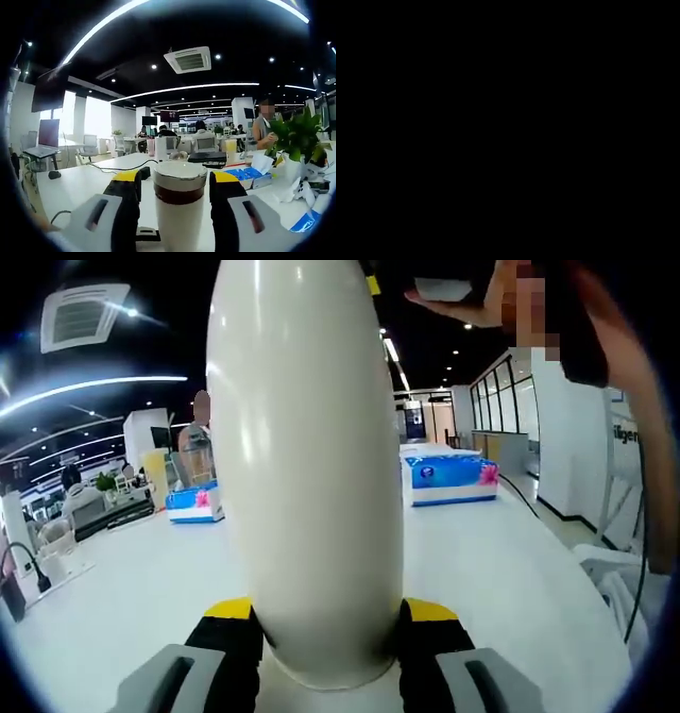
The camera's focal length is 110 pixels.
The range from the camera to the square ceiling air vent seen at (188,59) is 2.26 meters.
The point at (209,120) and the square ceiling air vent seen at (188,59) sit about 3.88 meters from each other.
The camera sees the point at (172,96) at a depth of 5.50 meters.
